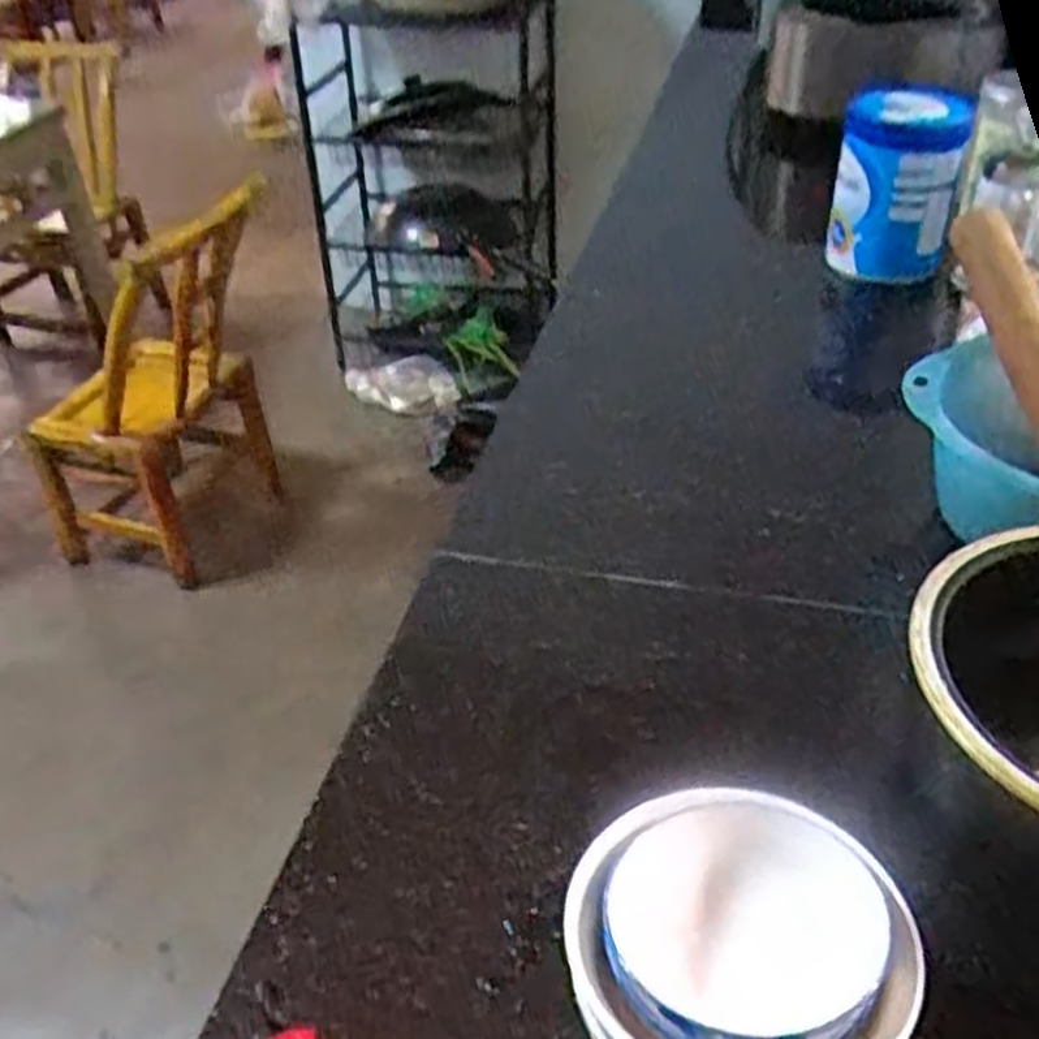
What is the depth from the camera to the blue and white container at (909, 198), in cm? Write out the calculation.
Edges: (915, 86), (876, 283)
Actual size parallel to the image plane ~ 22.1 cm
Size in the image = sqrt((915 - 876)**2 + (283 - 86)**2) = 201 px
Focal length ~ 1050 px
Depth = focal length * actual size / size in the image = 1050 * 22.1 / 201 = 115.4 cm
